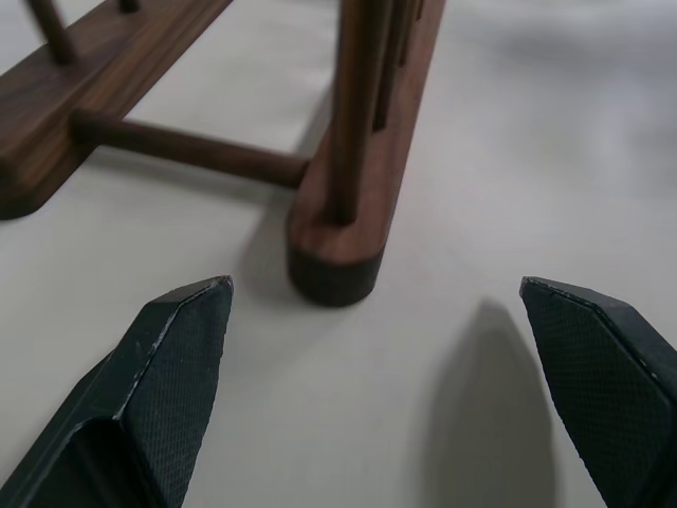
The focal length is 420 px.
pixel x=240, y=215 z-depth: 4.7 in
estimated depth of pixel x=302, y=373: 3.6 in
farther one between pixel x=313, y=445 and pixel x=642, y=479: pixel x=313, y=445
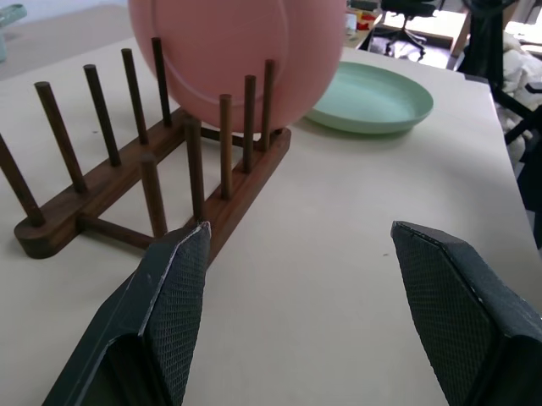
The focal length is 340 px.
pixel x=359, y=218 z-depth: 10.5 in
estimated depth of pixel x=346, y=362: 6.8 in
farther one between pixel x=125, y=262 and pixel x=176, y=21: pixel x=176, y=21
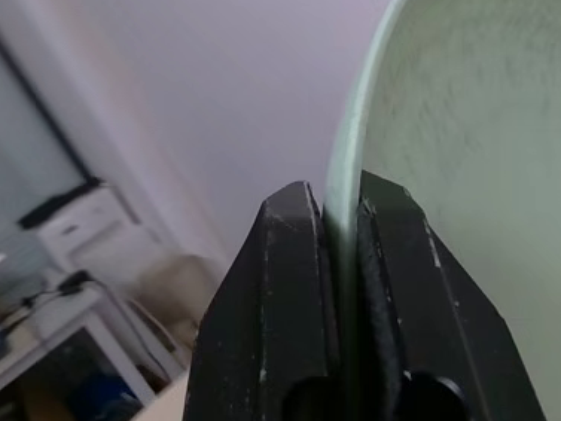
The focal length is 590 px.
pixel x=415, y=164 z-depth: 4.9 in
estimated depth of pixel x=289, y=235: 2.9 in
farther one between pixel x=514, y=256 and pixel x=375, y=213: pixel x=514, y=256
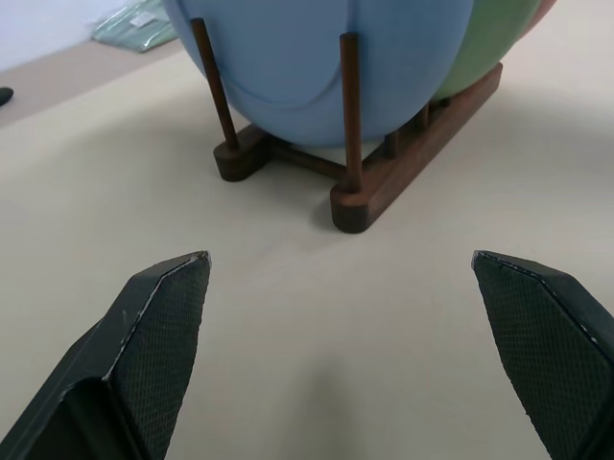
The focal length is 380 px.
pixel x=281, y=245 z-depth: 7.9 in
estimated depth of pixel x=525, y=403: 3.1 in
farther one between pixel x=195, y=267 and pixel x=221, y=117: pixel x=221, y=117
